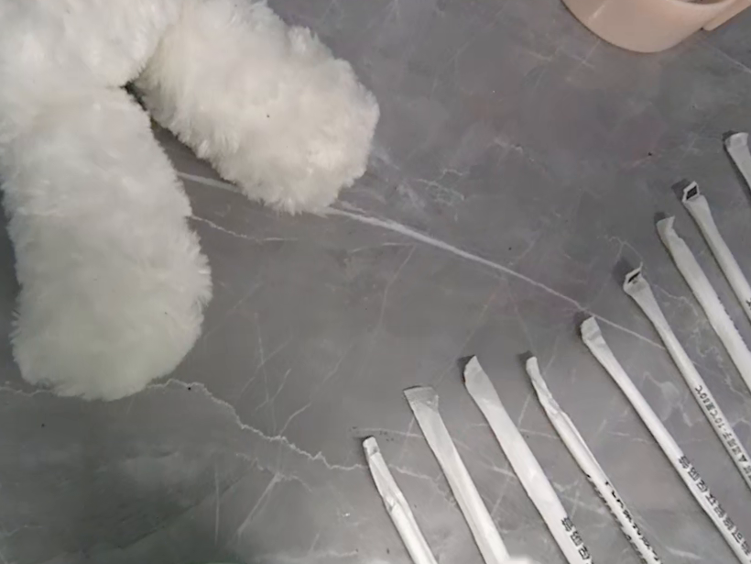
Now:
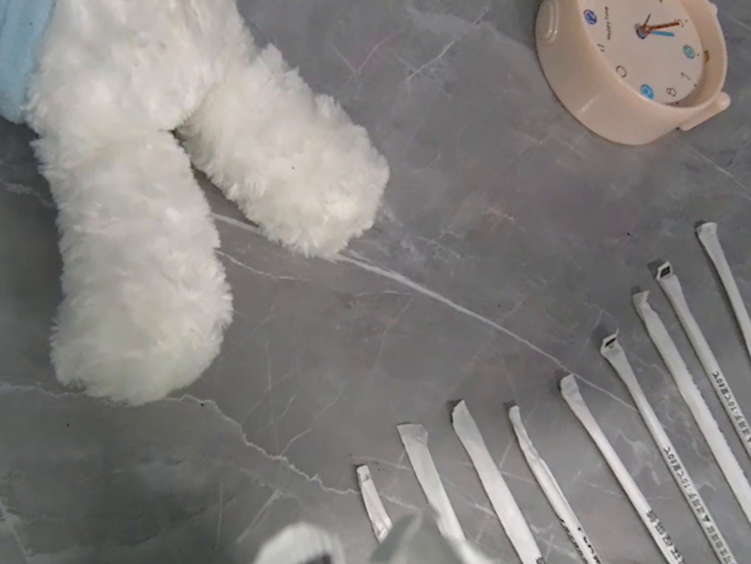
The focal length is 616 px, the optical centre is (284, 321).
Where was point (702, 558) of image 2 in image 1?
[739, 500]
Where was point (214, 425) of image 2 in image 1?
[204, 410]
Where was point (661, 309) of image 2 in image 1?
[688, 235]
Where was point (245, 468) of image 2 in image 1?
[242, 452]
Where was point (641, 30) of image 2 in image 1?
out of view
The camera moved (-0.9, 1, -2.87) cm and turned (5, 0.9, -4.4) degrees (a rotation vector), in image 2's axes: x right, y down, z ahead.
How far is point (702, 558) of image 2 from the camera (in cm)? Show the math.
Match in image 1: (739, 500)
Lens distortion: small, but non-square pixels can throw off triangulation
Depth by eye ~ 35.4 cm
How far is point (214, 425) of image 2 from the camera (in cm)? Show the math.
Match in image 1: (204, 410)
Lens distortion: small
Without the rotation = (204, 410) rotated by (-5, -0.9, 4.4) degrees = (184, 459)
Shift in y = 459 - 425 = 34 px
Pixels from centre = 459 - 321 = 138 px
Depth = (focal length * move down - pixels from centre * move ahead) / shift = (616 * 1 - 138 * (-2.87)) / 34 = (616 - (-396.06)) / 34 = 1012.06 / 34 = 29.8 cm
